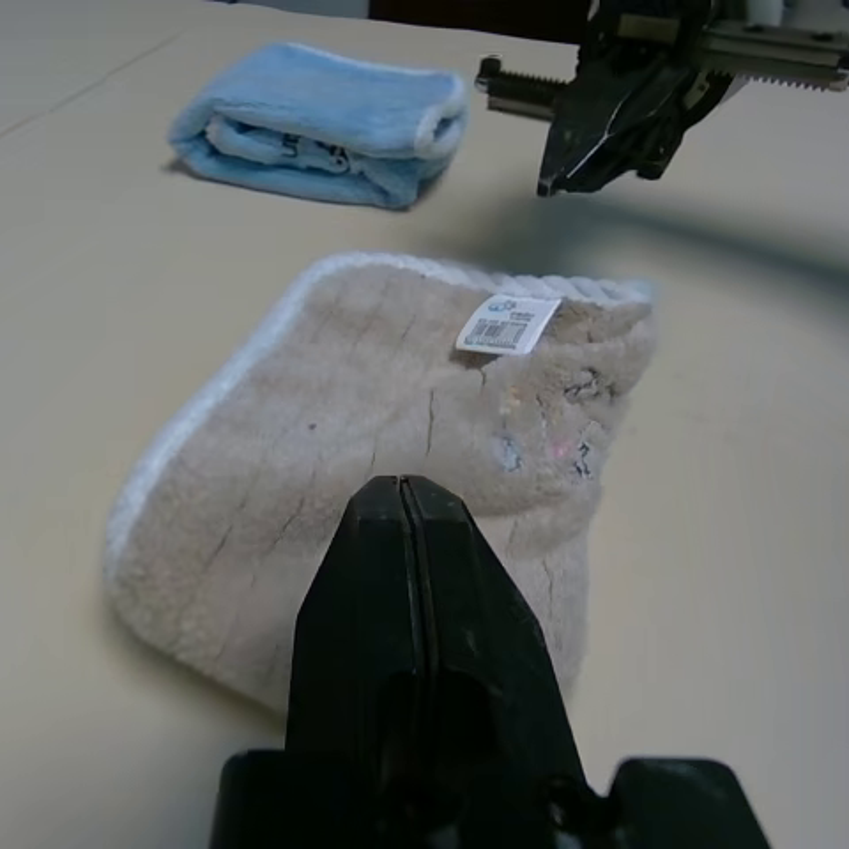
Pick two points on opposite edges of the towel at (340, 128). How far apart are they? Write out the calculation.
Real span ~ 15.3 cm
Edges: (194, 101), (455, 150)
Span in the image = sqrt((455 - 194)**2 + (150 - 101)**2) = 266 px
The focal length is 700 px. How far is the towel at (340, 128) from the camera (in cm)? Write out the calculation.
Distance from the camera = focal length * real span / span in the image = 700 * 15.3 / 266 = 40.3 cm
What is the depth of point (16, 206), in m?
0.403
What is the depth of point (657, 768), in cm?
6.2
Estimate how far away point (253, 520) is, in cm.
16.7
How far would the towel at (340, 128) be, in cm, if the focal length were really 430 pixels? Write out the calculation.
Distance from the camera = focal length * real span / span in the image = 430 * 15.3 / 266 = 24.7 cm
